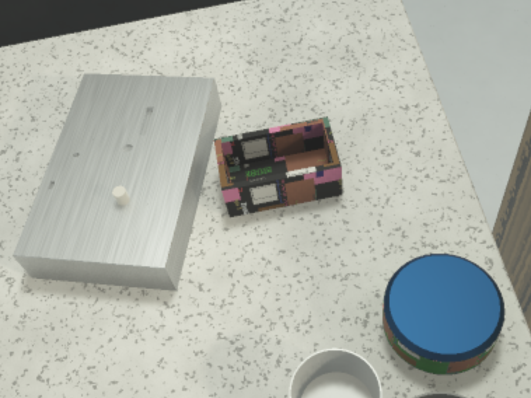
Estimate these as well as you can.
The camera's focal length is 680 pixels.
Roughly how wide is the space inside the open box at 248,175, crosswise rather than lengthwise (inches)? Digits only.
1.7
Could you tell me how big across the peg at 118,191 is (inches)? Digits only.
0.4
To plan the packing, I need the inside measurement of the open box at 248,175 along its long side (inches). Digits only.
3.5
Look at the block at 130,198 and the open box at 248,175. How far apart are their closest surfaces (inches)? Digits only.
0.5
